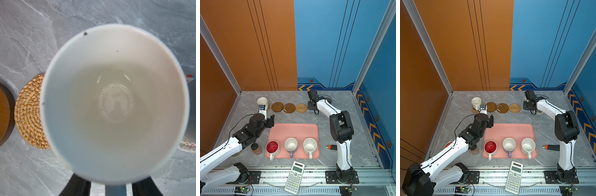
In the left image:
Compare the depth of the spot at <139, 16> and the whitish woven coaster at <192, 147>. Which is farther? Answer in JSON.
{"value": "spot at <139, 16>"}

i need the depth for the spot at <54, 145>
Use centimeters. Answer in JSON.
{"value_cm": 6.5}

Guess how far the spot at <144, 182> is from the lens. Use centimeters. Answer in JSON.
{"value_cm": 6.0}

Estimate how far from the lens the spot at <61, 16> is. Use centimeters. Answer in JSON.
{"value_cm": 19.6}

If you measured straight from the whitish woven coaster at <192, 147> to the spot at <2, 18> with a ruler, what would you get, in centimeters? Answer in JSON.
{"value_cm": 36.6}

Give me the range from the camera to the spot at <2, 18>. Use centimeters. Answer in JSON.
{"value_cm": 21.6}

